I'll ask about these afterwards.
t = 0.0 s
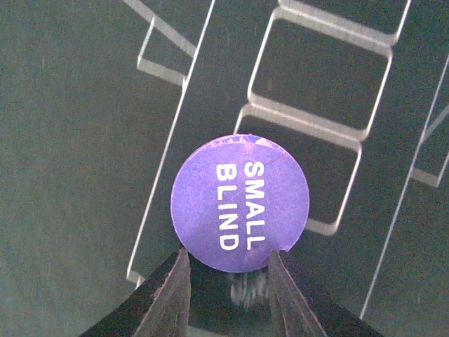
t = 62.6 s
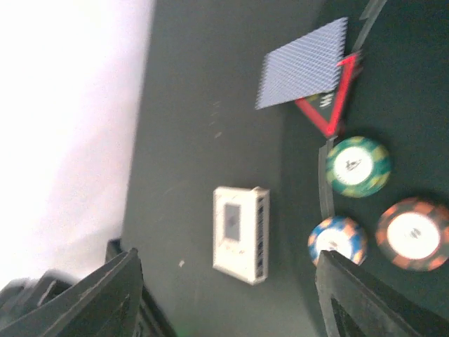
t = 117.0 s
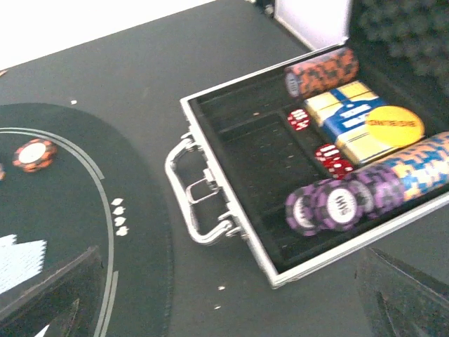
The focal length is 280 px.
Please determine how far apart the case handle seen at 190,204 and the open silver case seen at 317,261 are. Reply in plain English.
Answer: Measured point to point, the case handle seen at 190,204 and the open silver case seen at 317,261 are 11.5 cm apart.
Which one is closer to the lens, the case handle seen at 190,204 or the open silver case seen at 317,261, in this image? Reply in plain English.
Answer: In this photo, of the case handle seen at 190,204 and the open silver case seen at 317,261, the one closer to the camera is the open silver case.
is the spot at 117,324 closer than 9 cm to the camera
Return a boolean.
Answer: false
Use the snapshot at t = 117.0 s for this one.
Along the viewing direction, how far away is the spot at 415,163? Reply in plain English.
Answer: The spot at 415,163 has a depth from the camera of 21.1 cm.
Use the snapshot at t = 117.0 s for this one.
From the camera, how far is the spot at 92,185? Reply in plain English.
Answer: The depth of the spot at 92,185 is 28.1 cm.
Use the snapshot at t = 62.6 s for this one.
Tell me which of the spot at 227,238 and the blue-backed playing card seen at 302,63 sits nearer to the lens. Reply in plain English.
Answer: Of the blue-backed playing card seen at 302,63 and the spot at 227,238, the one nearer the lens is the blue-backed playing card seen at 302,63.
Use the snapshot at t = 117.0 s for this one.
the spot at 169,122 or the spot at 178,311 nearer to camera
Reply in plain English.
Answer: For the spot at 169,122 versus the spot at 178,311, closer to the camera is the spot at 178,311.
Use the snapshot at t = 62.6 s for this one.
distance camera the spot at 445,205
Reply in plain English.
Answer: The distance from the camera to the spot at 445,205 is 16.5 cm.
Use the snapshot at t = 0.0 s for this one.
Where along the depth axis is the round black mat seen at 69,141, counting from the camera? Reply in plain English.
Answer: The camera is separated from the round black mat seen at 69,141 by 9.2 cm.
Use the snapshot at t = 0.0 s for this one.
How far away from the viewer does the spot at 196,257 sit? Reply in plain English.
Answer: Seen from the camera, the spot at 196,257 lies at a depth of 9.0 cm.
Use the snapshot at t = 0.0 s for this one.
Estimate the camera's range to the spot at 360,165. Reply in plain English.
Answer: The distance from the camera to the spot at 360,165 is 9.8 cm.
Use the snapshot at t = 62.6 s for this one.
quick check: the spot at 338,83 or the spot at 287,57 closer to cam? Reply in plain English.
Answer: Out of the spot at 338,83 and the spot at 287,57, closest to the camera is the spot at 338,83.
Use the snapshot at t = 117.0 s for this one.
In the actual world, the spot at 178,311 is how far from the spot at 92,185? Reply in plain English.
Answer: Between the spot at 178,311 and the spot at 92,185, the distance is 15.4 cm.
